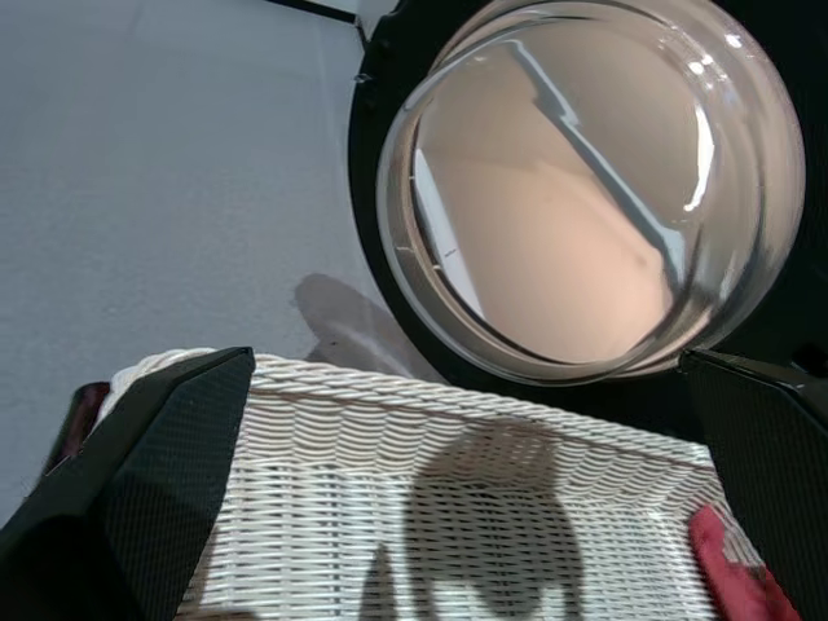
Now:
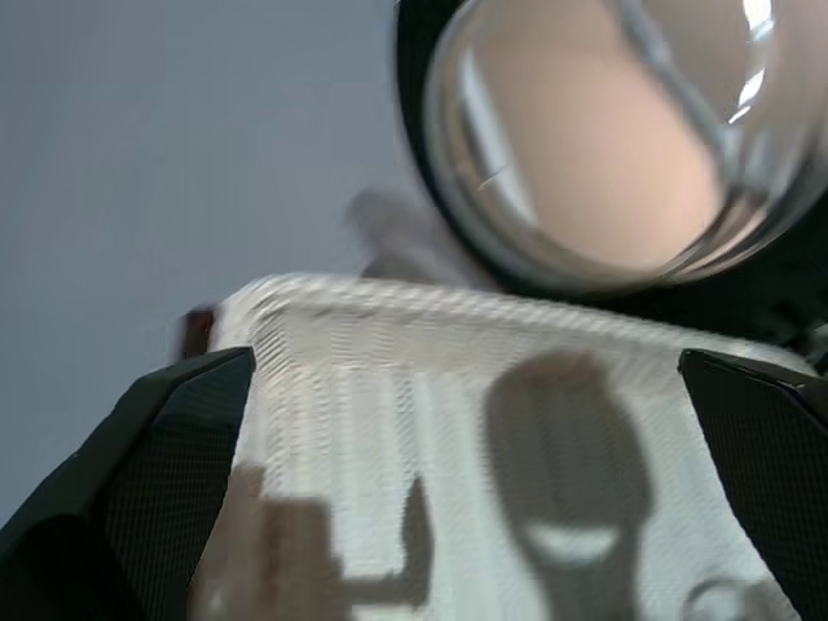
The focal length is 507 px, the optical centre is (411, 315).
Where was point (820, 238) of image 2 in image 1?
[766, 336]
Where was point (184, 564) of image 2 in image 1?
on the gripper
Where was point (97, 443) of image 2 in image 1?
on the gripper
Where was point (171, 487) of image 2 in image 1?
on the gripper
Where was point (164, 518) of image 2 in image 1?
on the gripper
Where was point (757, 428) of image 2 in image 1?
on the gripper
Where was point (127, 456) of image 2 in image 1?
on the gripper
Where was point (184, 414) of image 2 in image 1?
on the gripper
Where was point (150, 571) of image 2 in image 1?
on the gripper
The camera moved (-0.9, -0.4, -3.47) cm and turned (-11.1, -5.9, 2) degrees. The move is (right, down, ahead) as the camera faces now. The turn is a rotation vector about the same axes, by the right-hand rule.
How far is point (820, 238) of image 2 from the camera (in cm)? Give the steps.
Match in image 1: (766, 336)
Lens distortion: too large to triangulate
Estimated depth ≈ 33.1 cm
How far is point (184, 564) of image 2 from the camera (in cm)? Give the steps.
Match in image 1: it moves with the camera, so can't triangulate
Estimated depth ≈ 8.1 cm
